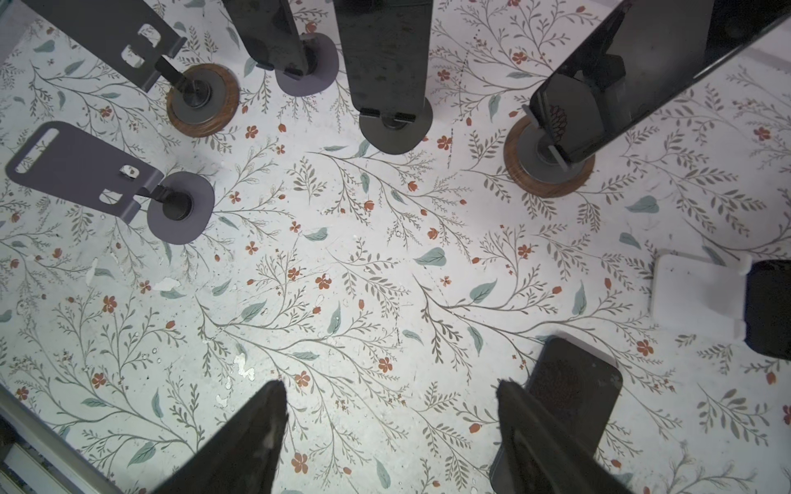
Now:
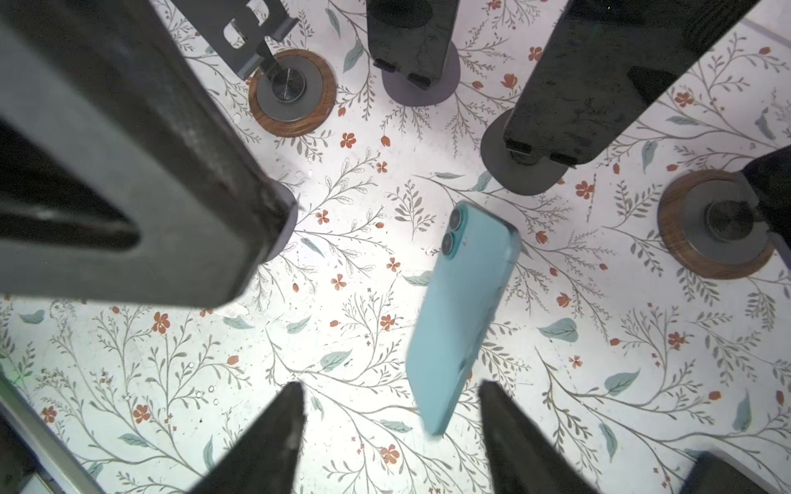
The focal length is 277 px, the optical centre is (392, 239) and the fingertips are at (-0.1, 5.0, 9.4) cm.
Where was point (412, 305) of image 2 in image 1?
[312, 257]
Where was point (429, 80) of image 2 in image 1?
[302, 71]
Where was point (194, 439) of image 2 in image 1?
[143, 393]
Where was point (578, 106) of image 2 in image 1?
[382, 70]
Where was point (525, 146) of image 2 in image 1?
[374, 111]
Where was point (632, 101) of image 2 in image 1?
[416, 60]
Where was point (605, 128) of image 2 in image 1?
[409, 84]
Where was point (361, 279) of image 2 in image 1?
[270, 242]
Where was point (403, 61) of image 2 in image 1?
[275, 59]
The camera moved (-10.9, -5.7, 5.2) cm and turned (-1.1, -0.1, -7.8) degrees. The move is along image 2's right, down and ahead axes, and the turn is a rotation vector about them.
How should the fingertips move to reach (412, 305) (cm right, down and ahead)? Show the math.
In image 1: (312, 257)
Lens distortion: small
Corrected for the turn = (312, 257) rotated by (1.1, 0.1, 7.8) degrees = (311, 241)
Parallax in x = 311 − 412 = -101 px
Pixels from centre = 311 − 392 = -81 px
Depth = (focal length × move right − pixels from centre × move ahead) ÷ parallax = (277 × (-10.9) − (-81) × 5.2) ÷ (-101) = (-3019.3 − (-421.2)) ÷ (-101) = -2598.1 ÷ (-101) = 25.7 cm
Right of the camera ≈ 1.8 cm
Down from the camera ≈ 5.7 cm
Offset = (right, down, depth) − fingertips = (1.8, 5.7, 25.7) − (-0.1, 5.0, 9.4) = (1.9, 0.7, 16.3) cm
If I closed now, would that point be between the fingertips? no
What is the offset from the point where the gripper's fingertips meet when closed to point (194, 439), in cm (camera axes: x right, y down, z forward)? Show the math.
In image 1: (143, 393)
Lens distortion: small
Corrected for the turn = (143, 393) rotated by (1.1, 0.1, 7.8) degrees = (128, 351)
Parallax in y = 351 − 439 = -88 px
Pixels from centre = 351 − 239 = 112 px
Depth = (focal length × move down − pixels from centre × move ahead) ÷ parallax = (277 × (-5.7) − 112 × 5.2) ÷ (-88) = (-1578.9 − 582.4) ÷ (-88) = -2161.3 ÷ (-88) = 24.6 cm
Right of the camera ≈ -17.8 cm
Down from the camera ≈ 16.7 cm
Offset = (right, down, depth) − fingertips = (-17.8, 16.7, 24.6) − (-0.1, 5.0, 9.4) = (-17.7, 11.7, 15.2) cm
If I closed now, would that point be between the fingertips? no
